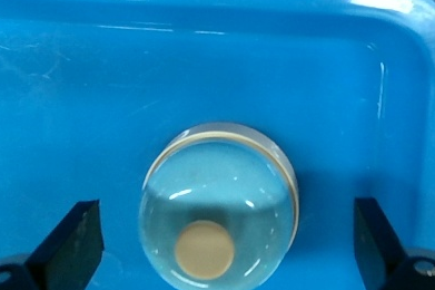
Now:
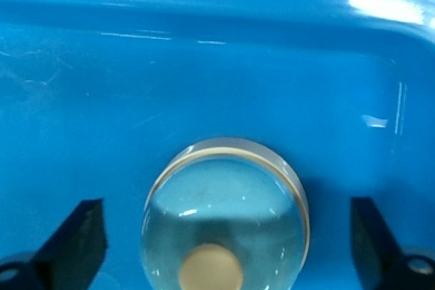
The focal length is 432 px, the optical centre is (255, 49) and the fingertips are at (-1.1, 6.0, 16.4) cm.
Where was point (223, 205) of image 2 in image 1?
[215, 184]
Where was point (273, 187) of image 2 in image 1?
[263, 168]
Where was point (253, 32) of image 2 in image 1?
[242, 22]
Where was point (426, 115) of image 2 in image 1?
[406, 97]
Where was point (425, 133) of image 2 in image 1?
[405, 115]
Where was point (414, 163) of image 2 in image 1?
[395, 145]
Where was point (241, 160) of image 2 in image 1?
[234, 143]
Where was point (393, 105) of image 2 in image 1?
[376, 89]
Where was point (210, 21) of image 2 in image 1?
[201, 12]
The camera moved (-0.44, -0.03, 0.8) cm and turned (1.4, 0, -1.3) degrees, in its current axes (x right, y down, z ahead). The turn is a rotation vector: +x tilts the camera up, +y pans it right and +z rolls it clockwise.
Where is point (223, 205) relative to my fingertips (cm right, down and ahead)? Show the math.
In image 1: (215, 184)
Lens distortion: small, but the point shifts too little to triangulate reliably
Depth by eye ≈ 14.0 cm
Right of the camera = (x - centre x) · depth / focal length = (223 - 255) · 14.0 / 432 = -1.0 cm
Down from the camera = (y - centre y) · depth / focal length = (205 - 49) · 14.0 / 432 = 5.1 cm
From the fingertips = (right, down, depth) - fingertips = (-1.0, 5.1, 14.0) - (-1.1, 6.0, 16.4) = (0.1, -0.9, -2.4) cm
Would closing now pinch that exact spot? maybe
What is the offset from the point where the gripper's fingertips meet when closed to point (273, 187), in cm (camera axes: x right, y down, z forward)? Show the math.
In image 1: (263, 168)
Lens distortion: small
With the camera's turn undone = (263, 168) rotated by (-1.4, 0, 1.3) degrees = (260, 180)
Disparity in x = 260 - 273 = -13 px
Pixels from centre = 260 - 255 = 5 px
Depth = (focal length · move right - pixels from centre · move ahead) / disparity = (432 · (-0.44) - 5 · 0.8) / (-13) = (-190.08 - 4) / (-13) = -194.08 / (-13) = 14.9 cm
Right of the camera = (x - centre x) · depth / focal length = (273 - 255) · 14.9 / 432 = 0.6 cm
Down from the camera = (y - centre y) · depth / focal length = (187 - 49) · 14.9 / 432 = 4.8 cm
From the fingertips = (right, down, depth) - fingertips = (0.6, 4.8, 14.9) - (-1.1, 6.0, 16.4) = (1.7, -1.2, -1.5) cm
Would closing now pinch that exact spot? maybe
